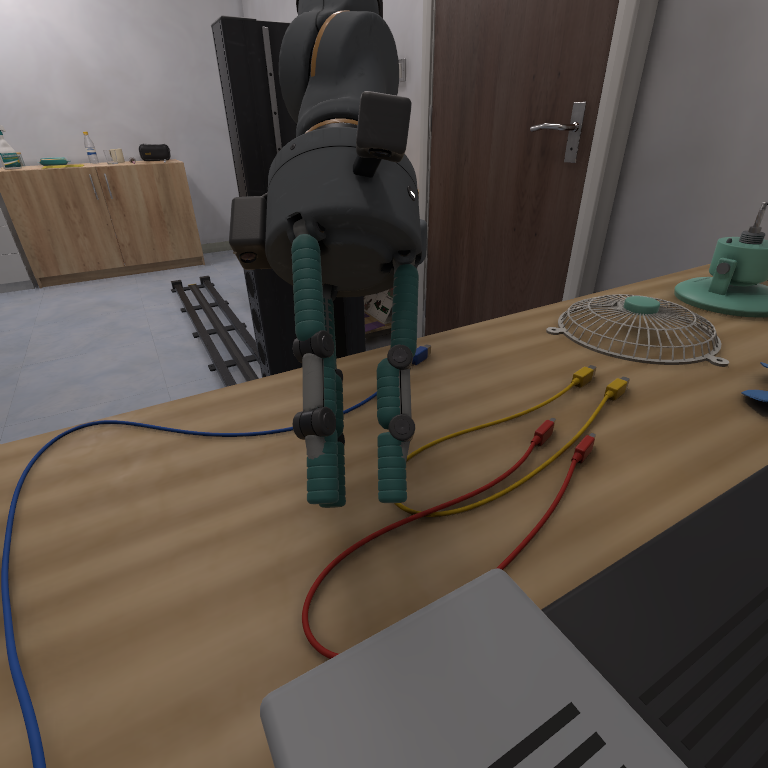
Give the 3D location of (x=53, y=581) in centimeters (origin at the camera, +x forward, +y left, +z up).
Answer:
(32.0, 23.4, -14.0)

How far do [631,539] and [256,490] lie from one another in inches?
12.06

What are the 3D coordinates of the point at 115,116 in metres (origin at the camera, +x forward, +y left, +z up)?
(3.522, 2.092, 2.084)

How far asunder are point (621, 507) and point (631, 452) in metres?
0.083

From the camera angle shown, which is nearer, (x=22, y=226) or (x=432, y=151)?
(x=432, y=151)

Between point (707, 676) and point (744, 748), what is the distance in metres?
0.023

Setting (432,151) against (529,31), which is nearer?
(529,31)

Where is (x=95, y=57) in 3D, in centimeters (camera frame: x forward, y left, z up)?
(332.3, 212.1, 240.0)

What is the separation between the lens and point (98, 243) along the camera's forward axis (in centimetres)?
343.7

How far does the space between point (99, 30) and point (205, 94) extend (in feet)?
2.510

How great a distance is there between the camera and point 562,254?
4.684 ft

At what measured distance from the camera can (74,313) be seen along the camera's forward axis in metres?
2.928

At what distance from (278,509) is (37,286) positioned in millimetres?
4077

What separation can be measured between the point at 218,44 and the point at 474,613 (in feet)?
3.270

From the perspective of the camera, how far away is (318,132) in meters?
0.262

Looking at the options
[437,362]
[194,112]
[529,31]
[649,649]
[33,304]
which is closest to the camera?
[649,649]

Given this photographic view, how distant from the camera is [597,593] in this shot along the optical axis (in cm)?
20.7

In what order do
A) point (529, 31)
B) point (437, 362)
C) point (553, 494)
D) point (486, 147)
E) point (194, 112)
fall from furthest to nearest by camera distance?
point (194, 112)
point (486, 147)
point (529, 31)
point (437, 362)
point (553, 494)

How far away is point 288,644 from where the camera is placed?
279 millimetres

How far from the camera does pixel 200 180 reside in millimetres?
3989

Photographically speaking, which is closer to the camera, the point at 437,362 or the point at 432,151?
the point at 437,362

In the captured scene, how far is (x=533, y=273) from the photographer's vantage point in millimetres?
1552

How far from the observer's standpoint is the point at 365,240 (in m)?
0.265
